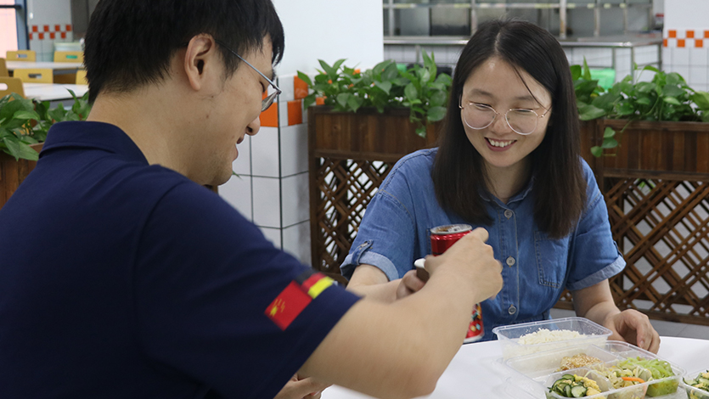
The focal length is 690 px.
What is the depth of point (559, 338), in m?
1.378
